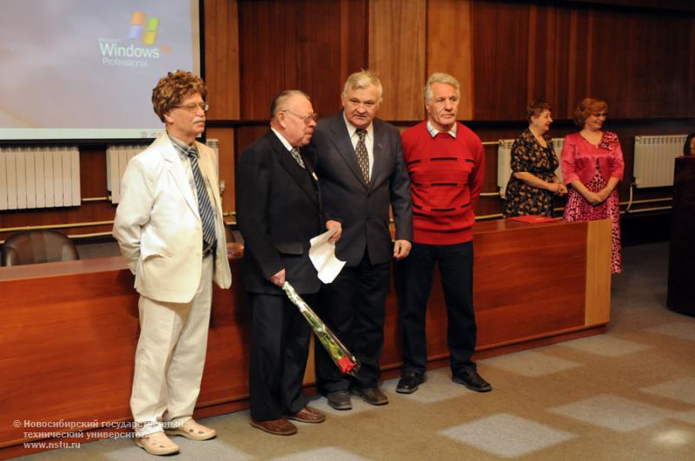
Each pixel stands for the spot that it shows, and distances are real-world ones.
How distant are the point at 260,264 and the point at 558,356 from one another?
2160mm

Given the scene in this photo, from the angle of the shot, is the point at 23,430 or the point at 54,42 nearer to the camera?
the point at 23,430

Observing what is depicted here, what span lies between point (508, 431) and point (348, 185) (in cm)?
129

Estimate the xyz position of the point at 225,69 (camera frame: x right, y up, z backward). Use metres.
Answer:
(-1.06, 1.40, -7.26)

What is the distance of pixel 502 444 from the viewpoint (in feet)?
11.3

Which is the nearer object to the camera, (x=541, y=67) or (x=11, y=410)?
(x=11, y=410)

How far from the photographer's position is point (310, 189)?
3582 mm

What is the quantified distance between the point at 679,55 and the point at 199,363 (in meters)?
7.69

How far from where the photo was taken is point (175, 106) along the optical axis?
10.5 ft

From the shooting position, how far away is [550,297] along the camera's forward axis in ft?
16.3

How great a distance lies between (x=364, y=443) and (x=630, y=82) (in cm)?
672

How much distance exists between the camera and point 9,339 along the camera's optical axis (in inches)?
125

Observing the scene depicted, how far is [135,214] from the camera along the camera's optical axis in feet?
10.3

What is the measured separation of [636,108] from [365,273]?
6173 mm

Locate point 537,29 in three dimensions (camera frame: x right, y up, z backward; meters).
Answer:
(1.87, 1.97, -8.20)

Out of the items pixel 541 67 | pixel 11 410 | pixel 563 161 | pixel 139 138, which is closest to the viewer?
pixel 11 410

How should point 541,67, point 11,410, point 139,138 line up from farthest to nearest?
point 541,67 → point 139,138 → point 11,410

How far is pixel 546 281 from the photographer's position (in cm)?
494

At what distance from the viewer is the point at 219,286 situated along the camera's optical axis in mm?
3549

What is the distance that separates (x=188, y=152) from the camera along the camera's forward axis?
3.31 m

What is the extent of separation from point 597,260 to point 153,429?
3.03 m

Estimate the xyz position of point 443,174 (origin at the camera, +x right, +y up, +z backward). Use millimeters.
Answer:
(467, 270, -4055)
